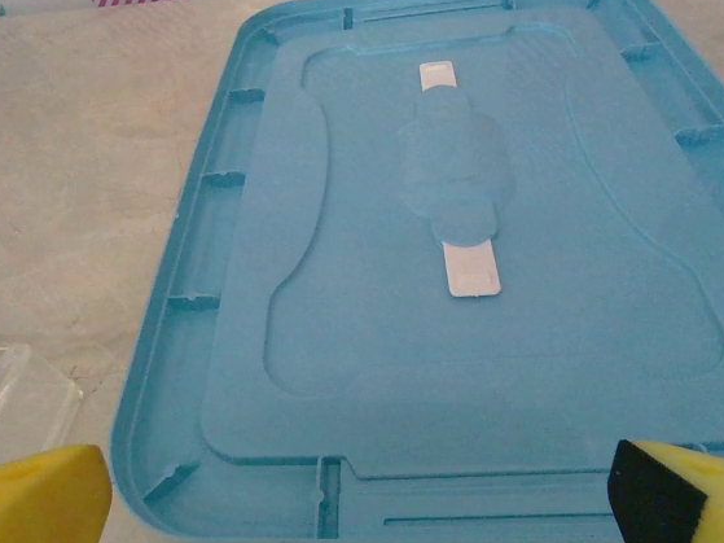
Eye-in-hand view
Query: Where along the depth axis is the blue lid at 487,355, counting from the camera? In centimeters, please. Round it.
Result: About 17 centimeters.
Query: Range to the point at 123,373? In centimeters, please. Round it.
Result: It's roughly 19 centimeters from the lens.
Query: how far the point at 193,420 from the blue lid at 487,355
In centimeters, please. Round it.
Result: That's roughly 10 centimeters.
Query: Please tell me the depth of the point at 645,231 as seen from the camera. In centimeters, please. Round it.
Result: 20 centimeters or so.
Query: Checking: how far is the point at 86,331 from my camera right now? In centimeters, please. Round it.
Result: About 21 centimeters from the camera.
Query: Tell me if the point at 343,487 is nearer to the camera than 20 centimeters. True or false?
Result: True
